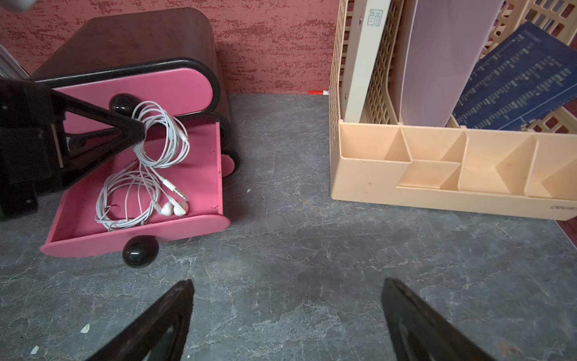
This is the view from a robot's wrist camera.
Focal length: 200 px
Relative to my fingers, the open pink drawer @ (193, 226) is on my left.
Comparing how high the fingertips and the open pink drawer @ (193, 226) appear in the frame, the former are lower.
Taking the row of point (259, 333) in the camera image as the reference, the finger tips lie above it.
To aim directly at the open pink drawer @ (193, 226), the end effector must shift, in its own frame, down.
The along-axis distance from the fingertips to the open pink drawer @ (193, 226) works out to 110 mm.
